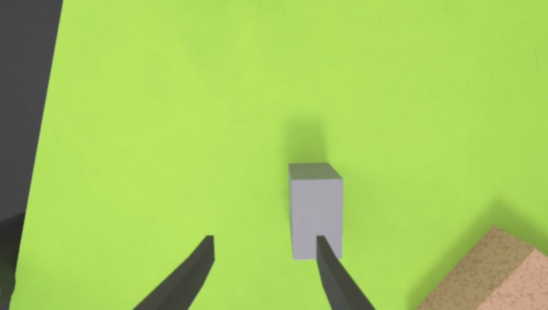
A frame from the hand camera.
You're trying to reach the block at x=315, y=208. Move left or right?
right

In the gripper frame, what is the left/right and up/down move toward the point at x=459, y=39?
right: 18 cm, then up: 14 cm

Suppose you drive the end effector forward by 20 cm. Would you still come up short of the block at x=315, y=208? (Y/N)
N

